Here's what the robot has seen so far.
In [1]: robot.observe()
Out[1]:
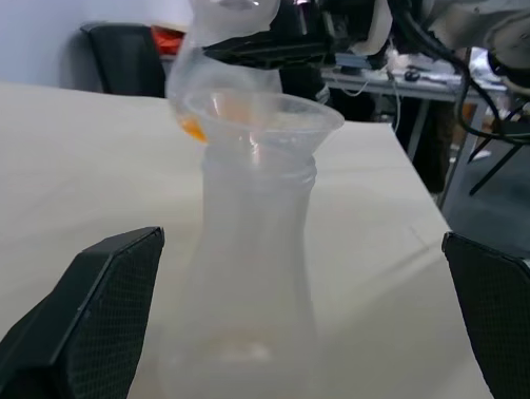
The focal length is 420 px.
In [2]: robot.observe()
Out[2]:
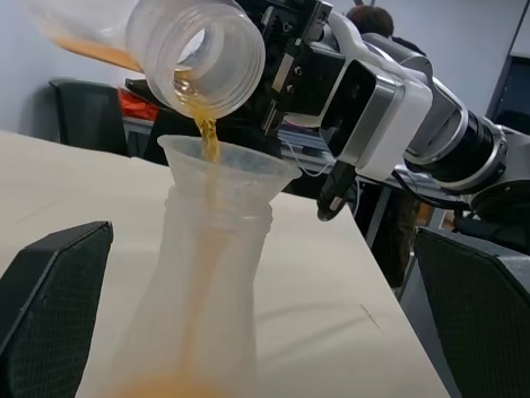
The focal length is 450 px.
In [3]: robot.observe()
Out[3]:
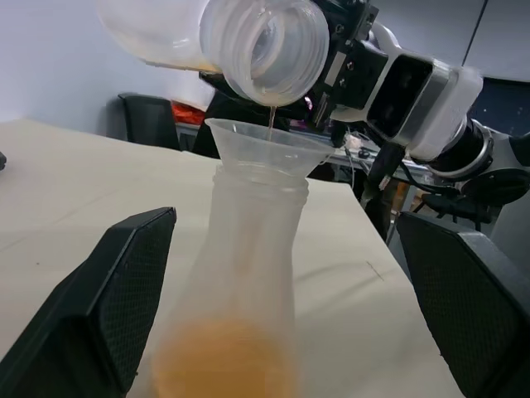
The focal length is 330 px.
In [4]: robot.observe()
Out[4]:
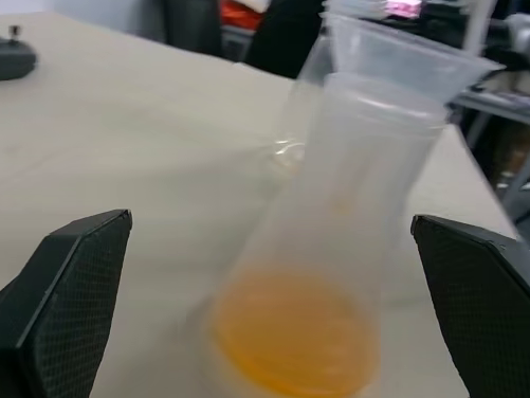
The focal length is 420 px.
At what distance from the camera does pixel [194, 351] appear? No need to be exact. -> Approximately 8 in.
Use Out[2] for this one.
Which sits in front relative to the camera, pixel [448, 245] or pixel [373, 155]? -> That's pixel [448, 245].
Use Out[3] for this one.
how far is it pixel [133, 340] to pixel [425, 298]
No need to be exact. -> My estimate is 3 in.
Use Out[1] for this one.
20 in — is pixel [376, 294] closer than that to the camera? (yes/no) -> yes
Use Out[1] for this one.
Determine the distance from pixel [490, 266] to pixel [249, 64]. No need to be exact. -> Just about 8 in.
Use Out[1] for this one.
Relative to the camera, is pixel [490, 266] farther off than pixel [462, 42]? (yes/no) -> no
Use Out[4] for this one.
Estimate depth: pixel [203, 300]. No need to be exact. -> That's 9 in.
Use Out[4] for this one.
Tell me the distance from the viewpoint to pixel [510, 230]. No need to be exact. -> About 16 in.
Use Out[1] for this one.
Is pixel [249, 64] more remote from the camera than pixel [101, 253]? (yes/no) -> yes
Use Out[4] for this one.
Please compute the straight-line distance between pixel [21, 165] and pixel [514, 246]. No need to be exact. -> roughly 13 in
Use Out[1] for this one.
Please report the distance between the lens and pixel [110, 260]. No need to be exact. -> Depth: 3 in.
